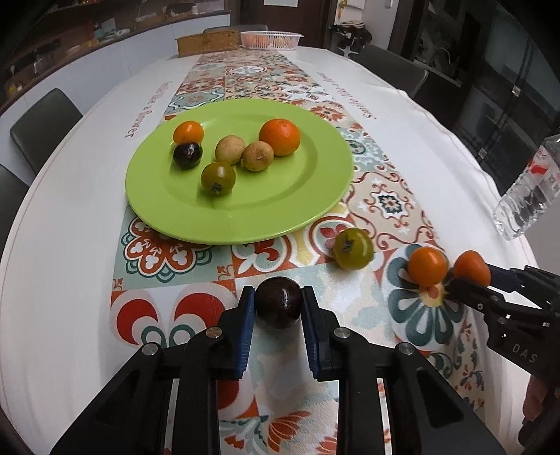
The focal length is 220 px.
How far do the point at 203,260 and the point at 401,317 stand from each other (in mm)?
147

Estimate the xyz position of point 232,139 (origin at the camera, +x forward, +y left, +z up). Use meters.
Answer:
(0.173, 0.040, 0.087)

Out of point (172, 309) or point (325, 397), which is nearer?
point (325, 397)

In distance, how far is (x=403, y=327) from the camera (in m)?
0.125

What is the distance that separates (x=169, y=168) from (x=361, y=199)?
0.184 meters

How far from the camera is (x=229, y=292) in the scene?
133 mm

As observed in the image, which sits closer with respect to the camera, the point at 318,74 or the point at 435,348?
the point at 435,348

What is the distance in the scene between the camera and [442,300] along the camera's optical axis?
0.135 metres

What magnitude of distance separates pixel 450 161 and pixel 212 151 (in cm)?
36.8

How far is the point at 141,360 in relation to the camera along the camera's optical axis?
2.19 inches

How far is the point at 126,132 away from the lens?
0.786 feet

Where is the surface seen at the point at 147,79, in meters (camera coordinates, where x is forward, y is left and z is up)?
(0.412, 0.380, 0.461)

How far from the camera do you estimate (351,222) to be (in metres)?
0.169

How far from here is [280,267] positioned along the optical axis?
0.145 m

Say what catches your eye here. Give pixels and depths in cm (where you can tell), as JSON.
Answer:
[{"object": "green fruit", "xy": [352, 247], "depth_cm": 13.1}, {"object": "white basket", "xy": [271, 39]}, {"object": "clear water bottle", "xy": [529, 189]}, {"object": "smaller orange", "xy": [428, 265], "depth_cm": 12.5}, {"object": "wicker box", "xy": [208, 42]}, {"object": "dark plum", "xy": [279, 306], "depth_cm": 10.6}]

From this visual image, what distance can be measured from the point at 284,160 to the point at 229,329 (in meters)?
0.160

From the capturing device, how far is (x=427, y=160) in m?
0.243

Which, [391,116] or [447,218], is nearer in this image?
[447,218]
